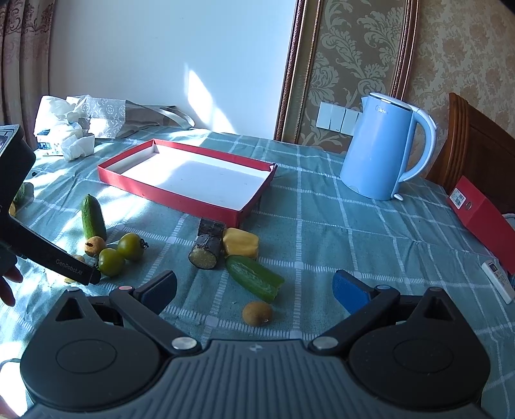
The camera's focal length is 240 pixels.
The blue kettle vs the small brown fruit at (257, 313): which one is larger in actual size?
The blue kettle.
Looking from the small brown fruit at (257, 313) in the image, is the blue kettle up or down?
Up.
Using the blue kettle as the baseline, is the small brown fruit at (257, 313) farther from the camera or closer to it?
Closer.
